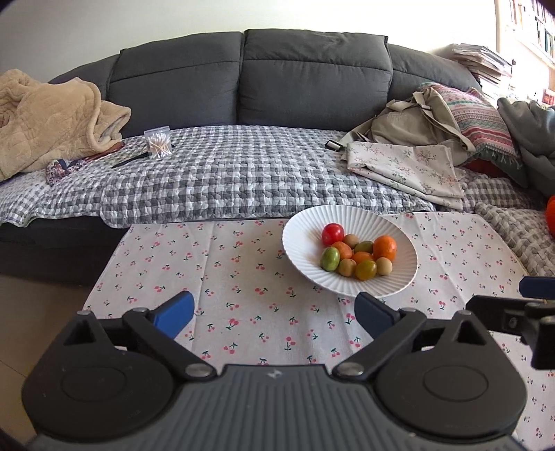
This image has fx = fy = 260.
Between the point at (340,296) and the point at (153,289), how far is it in cm? Format: JSON -> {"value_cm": 28.0}
Which is the more faraway one, the point at (190,246) or the point at (127,324)? Format: JSON -> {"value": "point at (190,246)"}
What's the camera's distance to the point at (340,296) in cm? Format: JSON -> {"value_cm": 35.2}
What is the depth value of the point at (316,350) in cm? Format: JSON -> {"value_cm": 28.6}
Distance of the point at (153,289) from the lens in cm? Format: JSON -> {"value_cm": 36.0}
The point at (152,351) is how far from the camera in cm? Format: JSON -> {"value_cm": 6.9}
Estimate the distance between the camera and the point at (208,276). I need it in cm. Format: JSON -> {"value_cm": 38.7}
